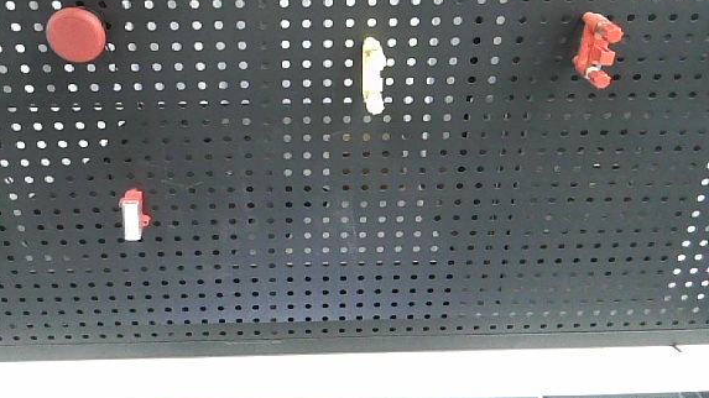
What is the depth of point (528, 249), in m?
0.536
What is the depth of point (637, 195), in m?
0.515
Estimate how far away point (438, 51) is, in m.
0.453
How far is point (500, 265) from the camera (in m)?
0.542
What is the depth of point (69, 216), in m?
0.506
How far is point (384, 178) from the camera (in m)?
0.501
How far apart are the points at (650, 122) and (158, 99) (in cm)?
38.6
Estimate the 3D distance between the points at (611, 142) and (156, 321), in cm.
43.0
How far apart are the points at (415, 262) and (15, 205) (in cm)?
34.1
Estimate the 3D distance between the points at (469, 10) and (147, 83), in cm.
24.2
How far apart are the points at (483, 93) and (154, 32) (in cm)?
25.2
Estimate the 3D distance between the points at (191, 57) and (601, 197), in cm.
35.9
